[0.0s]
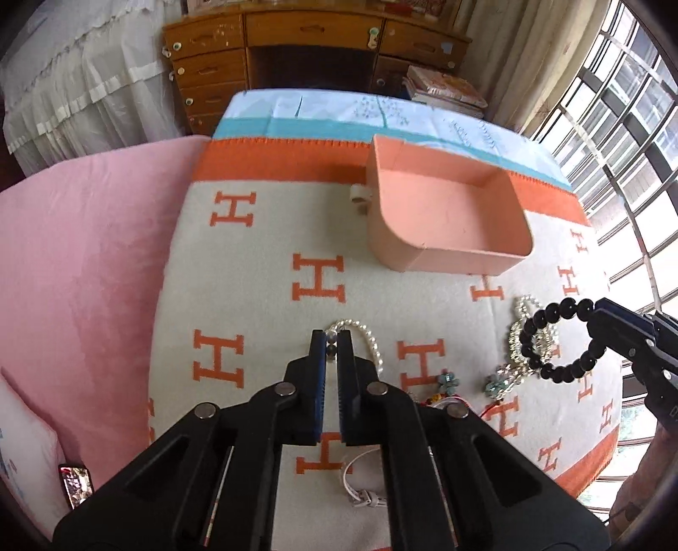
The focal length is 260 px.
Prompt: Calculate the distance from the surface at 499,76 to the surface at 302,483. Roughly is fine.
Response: 1091 mm.

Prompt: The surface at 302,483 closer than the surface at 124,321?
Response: Yes.

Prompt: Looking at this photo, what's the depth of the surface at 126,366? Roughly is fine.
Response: 276 mm.

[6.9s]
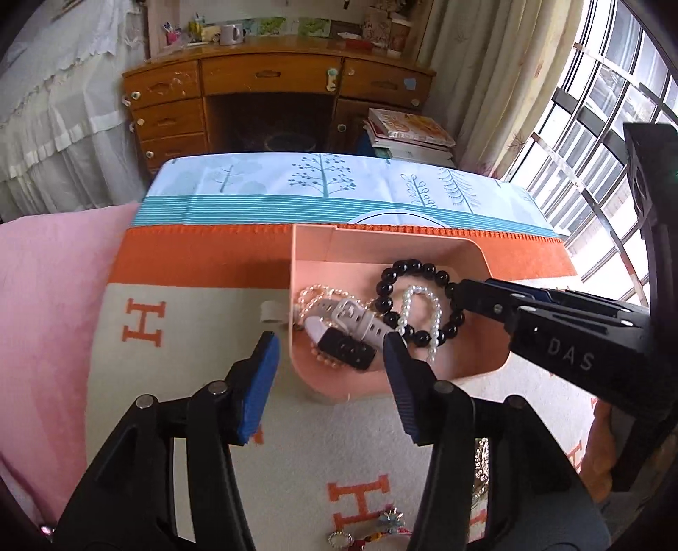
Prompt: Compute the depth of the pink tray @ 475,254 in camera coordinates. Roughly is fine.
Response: 225 mm.

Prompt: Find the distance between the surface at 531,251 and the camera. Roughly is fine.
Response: 303 mm.

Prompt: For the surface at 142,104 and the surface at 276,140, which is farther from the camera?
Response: The surface at 276,140.

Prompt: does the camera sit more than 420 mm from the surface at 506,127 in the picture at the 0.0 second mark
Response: Yes.

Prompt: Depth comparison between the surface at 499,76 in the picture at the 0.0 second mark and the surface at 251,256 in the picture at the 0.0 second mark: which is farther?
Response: The surface at 499,76 in the picture at the 0.0 second mark.

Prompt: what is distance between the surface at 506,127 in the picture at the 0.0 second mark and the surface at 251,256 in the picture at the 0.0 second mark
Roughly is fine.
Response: 782 mm.

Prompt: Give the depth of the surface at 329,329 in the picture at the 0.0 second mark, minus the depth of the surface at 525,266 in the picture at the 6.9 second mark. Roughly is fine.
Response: -78 mm.

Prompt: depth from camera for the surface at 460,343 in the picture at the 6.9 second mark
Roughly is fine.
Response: 210 mm.

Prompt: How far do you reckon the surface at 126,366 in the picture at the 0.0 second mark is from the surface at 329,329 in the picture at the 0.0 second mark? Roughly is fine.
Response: 329 mm.

